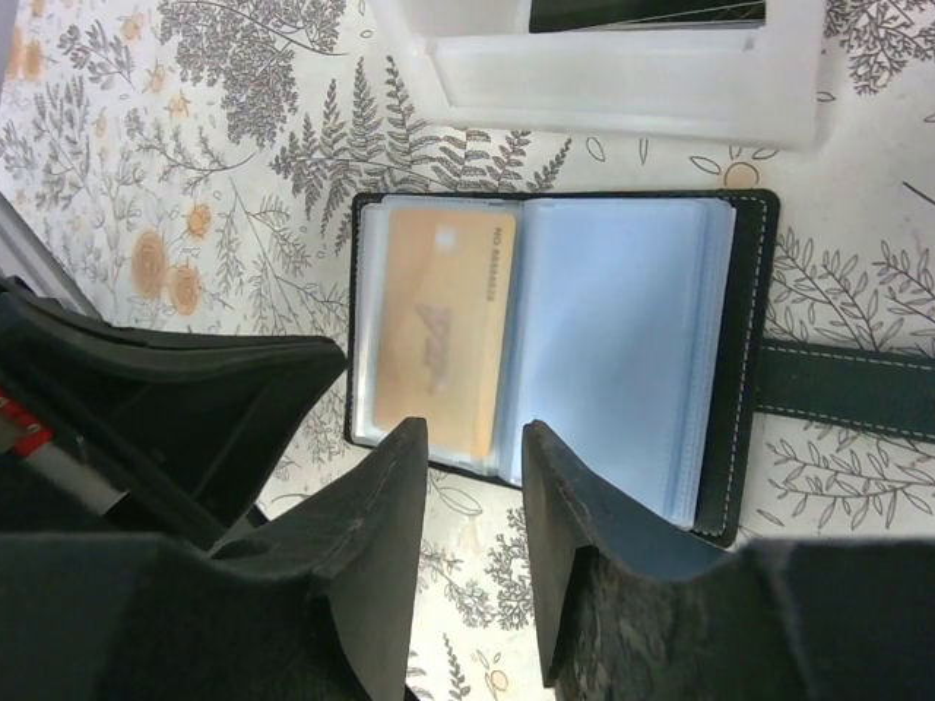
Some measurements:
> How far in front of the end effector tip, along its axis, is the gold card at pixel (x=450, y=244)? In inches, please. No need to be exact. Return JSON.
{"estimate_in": 4}
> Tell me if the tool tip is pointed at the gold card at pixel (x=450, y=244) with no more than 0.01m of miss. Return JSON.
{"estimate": false}
